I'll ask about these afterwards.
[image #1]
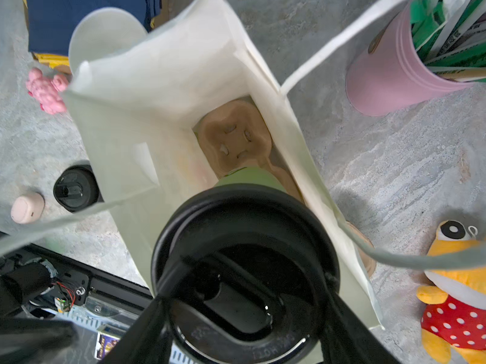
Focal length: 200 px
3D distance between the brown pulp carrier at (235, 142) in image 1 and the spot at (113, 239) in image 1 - 31 centimetres
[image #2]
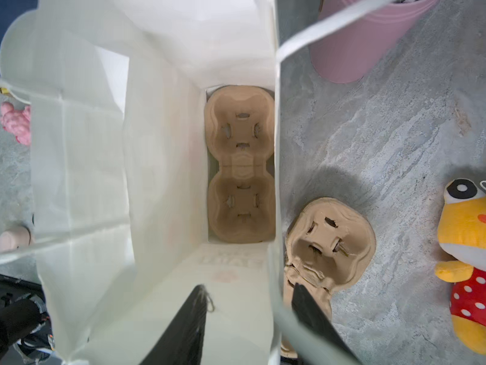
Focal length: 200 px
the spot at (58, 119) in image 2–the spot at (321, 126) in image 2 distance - 32 centimetres
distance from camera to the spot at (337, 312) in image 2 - 34 centimetres
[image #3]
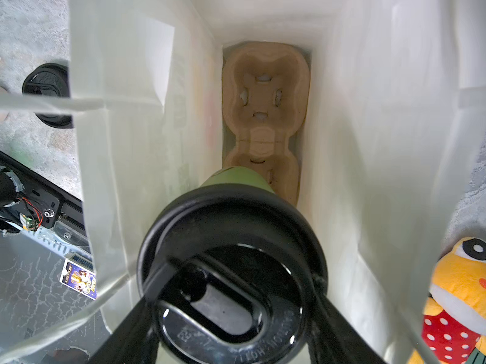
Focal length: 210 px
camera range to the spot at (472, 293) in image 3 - 30 centimetres
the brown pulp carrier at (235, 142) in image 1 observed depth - 34 centimetres
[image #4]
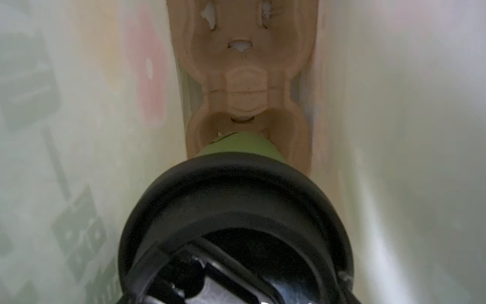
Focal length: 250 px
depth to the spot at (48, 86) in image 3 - 29 centimetres
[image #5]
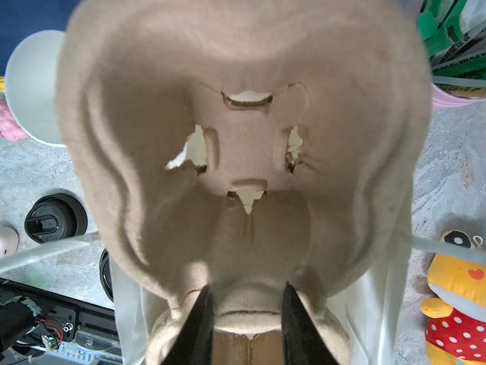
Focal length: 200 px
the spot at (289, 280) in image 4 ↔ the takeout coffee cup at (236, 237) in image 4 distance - 2 centimetres
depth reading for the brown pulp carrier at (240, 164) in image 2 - 31 centimetres
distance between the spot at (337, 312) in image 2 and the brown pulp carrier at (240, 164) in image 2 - 28 centimetres
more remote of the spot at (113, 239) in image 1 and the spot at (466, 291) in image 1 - the spot at (113, 239) in image 1
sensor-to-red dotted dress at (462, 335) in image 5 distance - 31 centimetres
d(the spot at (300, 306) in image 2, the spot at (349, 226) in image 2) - 25 centimetres
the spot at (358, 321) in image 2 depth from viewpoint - 34 centimetres
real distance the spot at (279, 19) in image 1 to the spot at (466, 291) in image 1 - 50 centimetres
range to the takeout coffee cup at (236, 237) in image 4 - 8 centimetres
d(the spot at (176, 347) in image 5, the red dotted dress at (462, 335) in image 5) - 46 centimetres
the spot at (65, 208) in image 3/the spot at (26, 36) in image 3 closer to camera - the spot at (26, 36) in image 3
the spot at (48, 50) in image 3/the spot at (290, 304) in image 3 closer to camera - the spot at (290, 304) in image 3
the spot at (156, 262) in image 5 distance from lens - 8 centimetres
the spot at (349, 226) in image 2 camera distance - 29 centimetres
